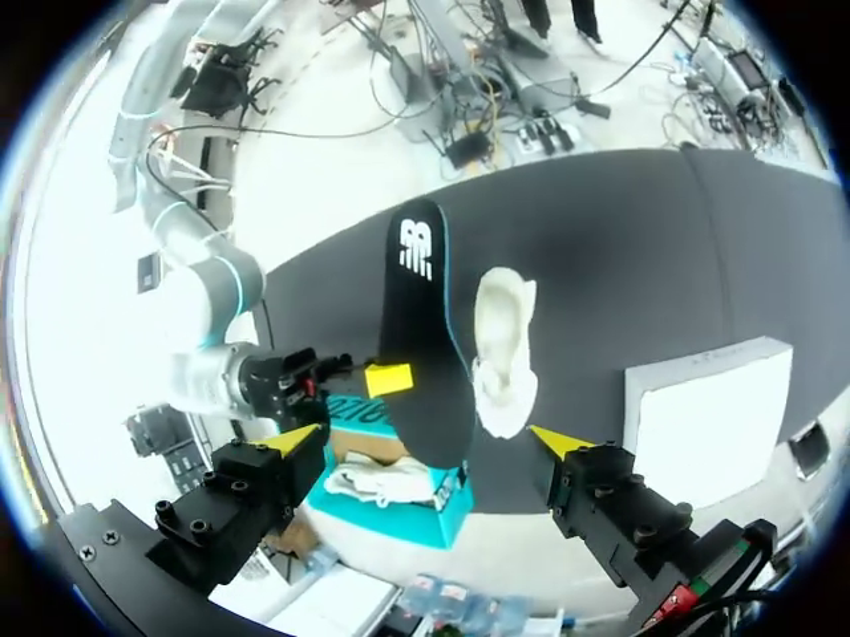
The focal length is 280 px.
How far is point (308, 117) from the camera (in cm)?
154.4
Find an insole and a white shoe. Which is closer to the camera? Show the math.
Insole: at (432, 417), depth ≈ 25.3 cm
White shoe: at (502, 377), depth ≈ 39.4 cm
Comparison: 25.3 < 39.4
Answer: insole
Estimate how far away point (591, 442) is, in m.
0.427
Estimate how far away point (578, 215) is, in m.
0.394
